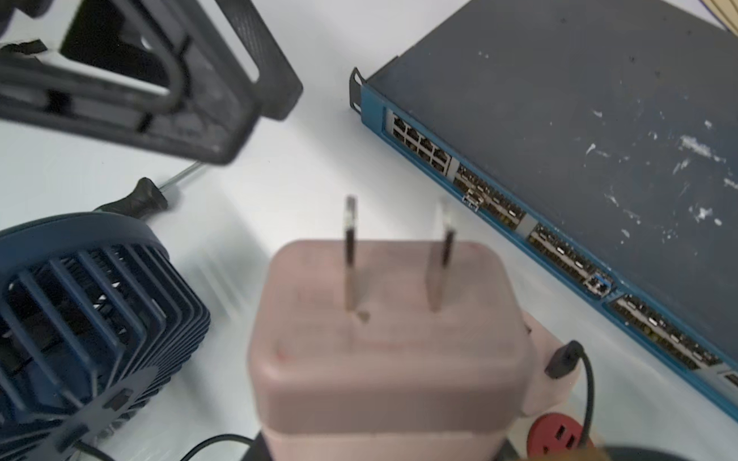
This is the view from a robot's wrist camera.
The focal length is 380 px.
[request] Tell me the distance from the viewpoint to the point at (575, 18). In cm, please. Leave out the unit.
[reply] 34.2
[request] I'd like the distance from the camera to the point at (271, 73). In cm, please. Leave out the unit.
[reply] 13.0
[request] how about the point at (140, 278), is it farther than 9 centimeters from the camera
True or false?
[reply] True.
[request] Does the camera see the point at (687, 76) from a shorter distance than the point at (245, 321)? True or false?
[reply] False.
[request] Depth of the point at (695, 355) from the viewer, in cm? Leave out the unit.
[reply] 23.8
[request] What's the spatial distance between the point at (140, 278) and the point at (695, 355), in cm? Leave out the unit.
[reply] 31.7
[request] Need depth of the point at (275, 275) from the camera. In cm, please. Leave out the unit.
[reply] 6.2
